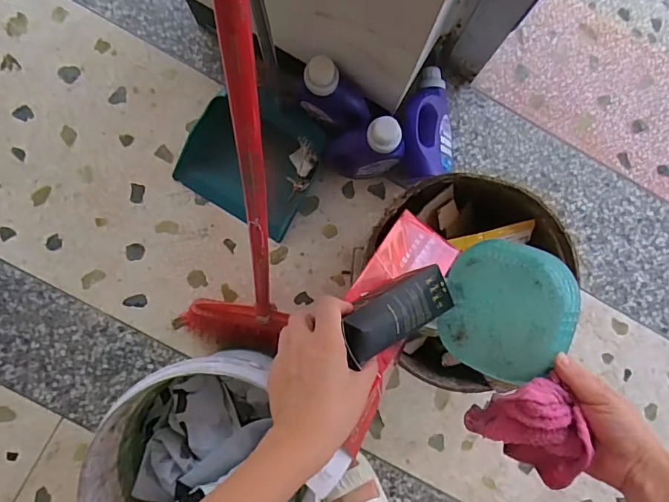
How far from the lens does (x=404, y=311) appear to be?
44.4 cm

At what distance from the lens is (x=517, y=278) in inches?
17.90

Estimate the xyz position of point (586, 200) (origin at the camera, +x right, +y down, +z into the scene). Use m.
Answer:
(0.540, -0.109, 0.975)

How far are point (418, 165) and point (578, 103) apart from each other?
1.412ft

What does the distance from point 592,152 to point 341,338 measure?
33.58 inches

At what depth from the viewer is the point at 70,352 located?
92.6cm

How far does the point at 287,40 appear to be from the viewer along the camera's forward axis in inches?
30.55

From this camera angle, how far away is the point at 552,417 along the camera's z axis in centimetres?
40.8

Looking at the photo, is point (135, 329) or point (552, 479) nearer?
point (552, 479)

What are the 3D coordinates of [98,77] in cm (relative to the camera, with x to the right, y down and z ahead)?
(-45.8, -33.8, 96.2)

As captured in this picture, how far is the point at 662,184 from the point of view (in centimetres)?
98.5

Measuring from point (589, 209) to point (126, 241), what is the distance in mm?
946

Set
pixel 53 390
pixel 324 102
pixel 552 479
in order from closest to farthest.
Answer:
pixel 552 479, pixel 324 102, pixel 53 390

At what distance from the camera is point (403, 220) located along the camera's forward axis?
0.584 m

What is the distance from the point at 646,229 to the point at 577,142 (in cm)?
24.2

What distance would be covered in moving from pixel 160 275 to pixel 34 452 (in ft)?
1.287

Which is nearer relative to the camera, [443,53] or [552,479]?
[552,479]

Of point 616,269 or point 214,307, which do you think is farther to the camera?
point 616,269

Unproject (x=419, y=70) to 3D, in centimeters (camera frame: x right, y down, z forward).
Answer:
(16.6, -35.2, 91.3)

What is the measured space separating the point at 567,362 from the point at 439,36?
0.681 m

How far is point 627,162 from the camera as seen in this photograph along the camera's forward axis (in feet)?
3.225

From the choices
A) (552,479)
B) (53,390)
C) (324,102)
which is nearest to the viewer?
(552,479)

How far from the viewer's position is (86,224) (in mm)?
941
